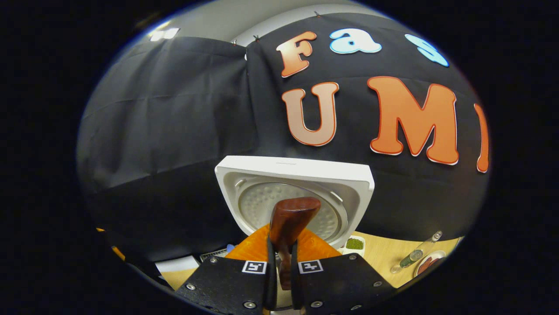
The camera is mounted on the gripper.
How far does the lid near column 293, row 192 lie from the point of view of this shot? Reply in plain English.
Measured from the camera, the lid near column 293, row 192 is 196 millimetres away.

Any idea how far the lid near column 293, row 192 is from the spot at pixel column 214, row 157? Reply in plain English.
The distance of the lid near column 293, row 192 from the spot at pixel column 214, row 157 is about 801 millimetres.

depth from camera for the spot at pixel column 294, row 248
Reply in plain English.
The z-distance from the camera to the spot at pixel column 294, row 248 is 88 millimetres.

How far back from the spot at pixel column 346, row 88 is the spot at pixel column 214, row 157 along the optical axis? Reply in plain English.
Along the viewing axis, the spot at pixel column 214, row 157 lies beyond the spot at pixel column 346, row 88 by 453 millimetres.

